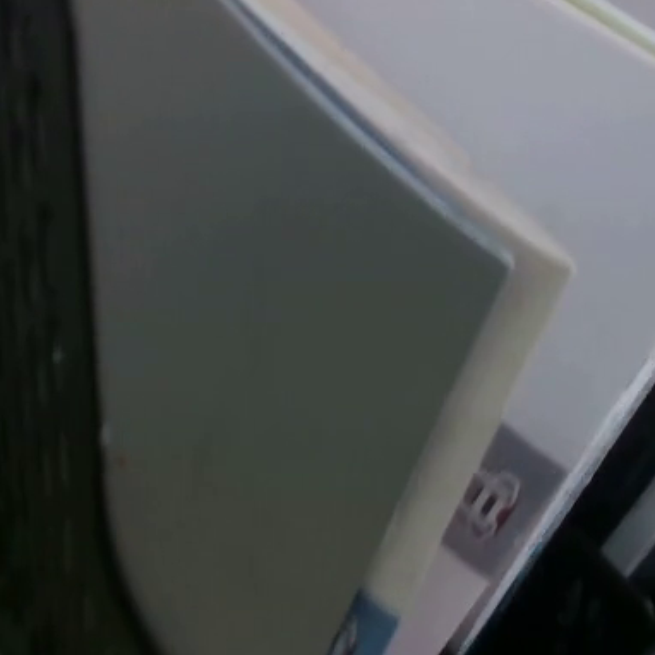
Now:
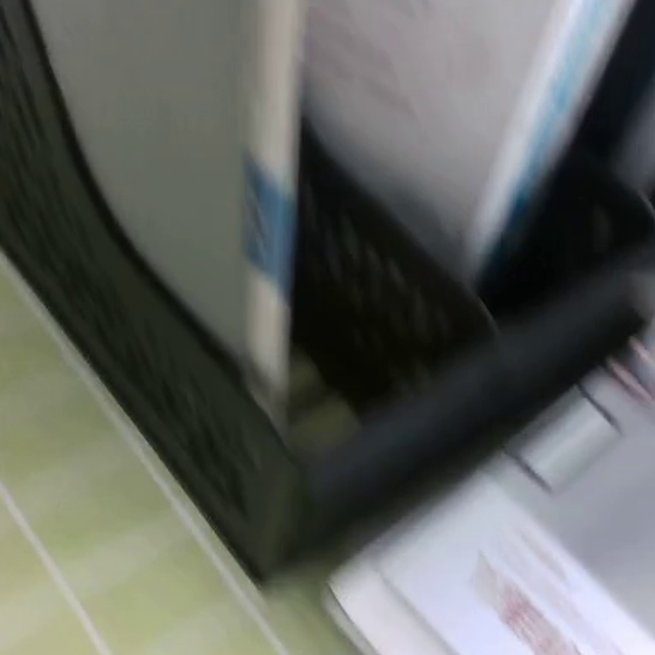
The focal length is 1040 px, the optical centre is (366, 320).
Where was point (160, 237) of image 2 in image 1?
[188, 616]
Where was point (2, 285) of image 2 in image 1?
out of view
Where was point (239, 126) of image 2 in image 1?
[356, 557]
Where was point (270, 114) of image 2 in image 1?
[407, 561]
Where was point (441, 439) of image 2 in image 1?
out of view
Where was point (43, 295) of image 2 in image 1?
out of view
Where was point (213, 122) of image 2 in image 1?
[319, 544]
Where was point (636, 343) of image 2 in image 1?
out of view
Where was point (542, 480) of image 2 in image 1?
out of view
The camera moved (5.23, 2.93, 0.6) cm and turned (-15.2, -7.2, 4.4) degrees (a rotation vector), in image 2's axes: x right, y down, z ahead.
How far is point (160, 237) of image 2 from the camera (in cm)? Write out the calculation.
Match in image 1: (188, 616)
Lens distortion: small
Corrected for the turn = (188, 616) rotated by (15.2, 7.2, -4.4) degrees = (337, 338)
Disparity in x = 337 − 160 = 177 px
Pixels from centre = 337 − 366 = -29 px
Depth = (focal length × move right − pixels from centre × move ahead) / disparity = (1040 × 5.23 − (-29) × 0.6) / 177 = (5439.2 − (-17.4)) / 177 = 5456.6 / 177 = 30.8 cm
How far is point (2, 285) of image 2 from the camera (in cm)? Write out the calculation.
Match in image 1: out of view, so can't triangulate
Depth ≈ 46.9 cm
